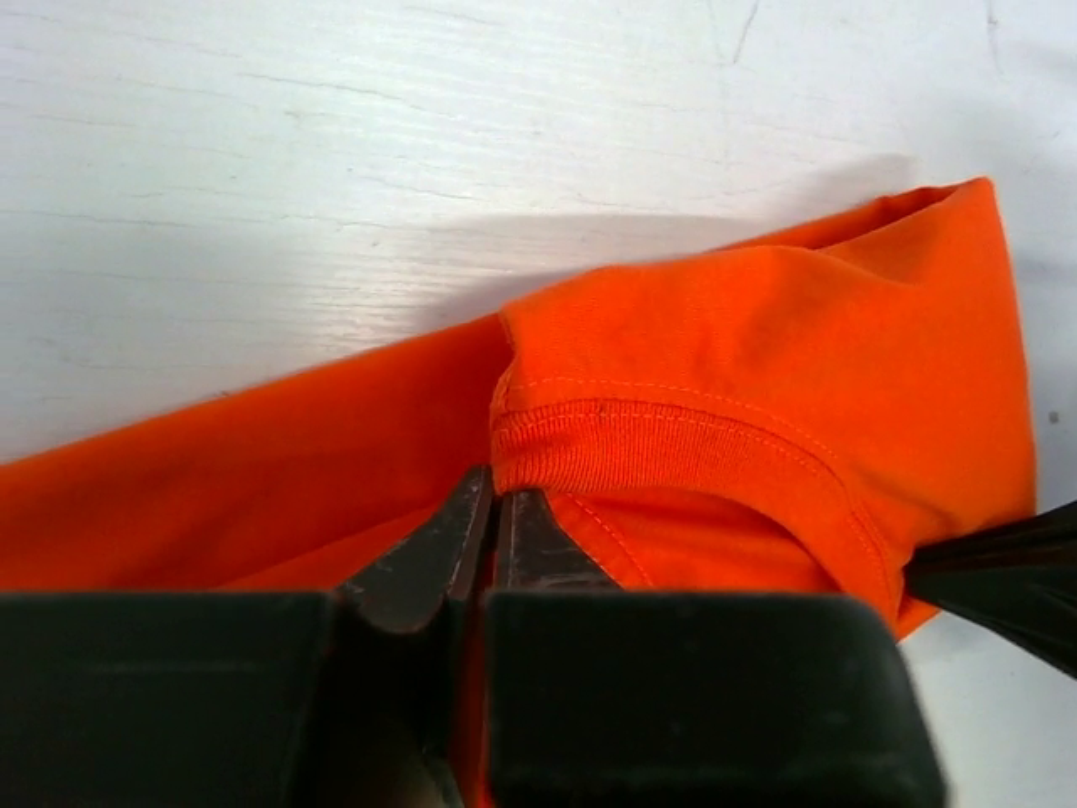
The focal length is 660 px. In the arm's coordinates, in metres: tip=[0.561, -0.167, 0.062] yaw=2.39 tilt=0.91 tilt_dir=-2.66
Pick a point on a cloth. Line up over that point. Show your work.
Cloth: pixel (783, 411)
Going straight down, the gripper lands at: (453, 464)
Gap right in the picture ≈ 0.073 m
Gap up in the picture ≈ 0.015 m
Picture right, in the arm's axes = (cos(yaw), sin(yaw)) = (cos(2.39), sin(2.39)) = (-0.731, 0.683)
Picture up, in the arm's axes = (-sin(yaw), cos(yaw)) = (-0.683, -0.731)
Move = gap right × picture right + gap up × picture up = 0.073 × (-0.731, 0.683) + 0.015 × (-0.683, -0.731) = (-0.064, 0.039) m
Target = tip + move = (0.561, -0.167) + (-0.064, 0.039) = (0.497, -0.128) m
Distance to move = √((-0.064)² + 0.039²) = 0.075 m
Lined up before the move (within 0.02 m)? 0.075 ≥ 0.02, so no
